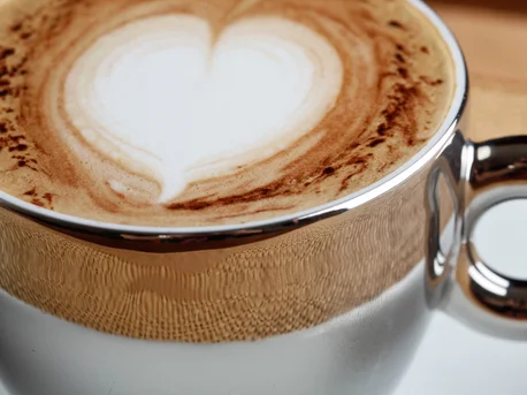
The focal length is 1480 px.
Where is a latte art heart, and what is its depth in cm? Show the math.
Position in the image: (200, 93)
Edges: (67, 112), (341, 77)
Apparent size = sqrt((341 - 67)^2 + (112 - 77)^2) = 276 px
Physical size: about 4.5 cm
Distance = focal length * physical size / apparent size = 1480 * 4.5 / 276 = 24.1 cm
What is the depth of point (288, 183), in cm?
22.2
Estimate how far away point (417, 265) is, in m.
0.23
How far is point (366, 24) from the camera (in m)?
0.26
